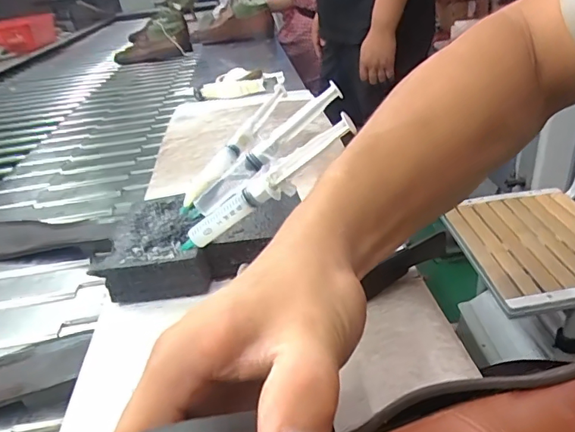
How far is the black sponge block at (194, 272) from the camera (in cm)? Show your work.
Opposite edges: (89, 272), (298, 198)
Actual size ≈ 19.1 cm
Apparent size = sqrt((298 - 89)^2 + (272 - 198)^2) = 222 px
Focal length ≈ 470 px
Depth = focal length * actual size / apparent size = 470 * 19.1 / 222 = 40.4 cm
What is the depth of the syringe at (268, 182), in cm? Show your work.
Opposite edges: (182, 246), (353, 125)
Actual size ≈ 15.2 cm
Apparent size = sqrt((353 - 182)^2 + (246 - 125)^2) = 209 px
Depth = focal length * actual size / apparent size = 470 * 15.2 / 209 = 34.2 cm
